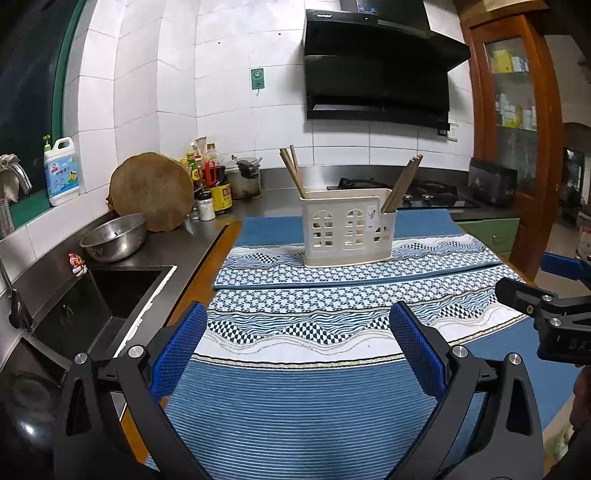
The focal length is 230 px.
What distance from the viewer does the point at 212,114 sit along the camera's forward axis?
1080 mm

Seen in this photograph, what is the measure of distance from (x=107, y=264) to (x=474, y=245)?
42.69 inches

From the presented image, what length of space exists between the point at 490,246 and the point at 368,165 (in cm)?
83.8

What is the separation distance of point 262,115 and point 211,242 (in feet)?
2.708

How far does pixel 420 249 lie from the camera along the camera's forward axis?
0.489m

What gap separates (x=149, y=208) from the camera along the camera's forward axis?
71.0 cm

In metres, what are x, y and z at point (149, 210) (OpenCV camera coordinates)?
(-0.553, -0.104, 0.713)

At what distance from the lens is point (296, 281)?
415 millimetres

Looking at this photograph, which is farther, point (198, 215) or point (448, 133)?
point (448, 133)

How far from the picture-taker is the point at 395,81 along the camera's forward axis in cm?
95.1

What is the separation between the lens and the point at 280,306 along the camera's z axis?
364 millimetres

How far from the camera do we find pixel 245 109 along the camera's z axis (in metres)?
1.084

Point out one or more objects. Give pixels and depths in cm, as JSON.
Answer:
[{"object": "cream utensil holder", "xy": [347, 229], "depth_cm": 42.6}, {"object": "tabletop", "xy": [207, 270], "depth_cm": 48.8}, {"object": "blue patterned cloth", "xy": [314, 406], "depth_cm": 20.2}]

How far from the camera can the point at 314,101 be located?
1039 millimetres

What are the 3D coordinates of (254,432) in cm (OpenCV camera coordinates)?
(-4.6, 20.4, 17.2)

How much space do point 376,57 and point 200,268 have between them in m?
1.300

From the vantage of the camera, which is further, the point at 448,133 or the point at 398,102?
the point at 448,133

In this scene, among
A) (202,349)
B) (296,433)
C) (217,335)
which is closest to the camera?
(296,433)
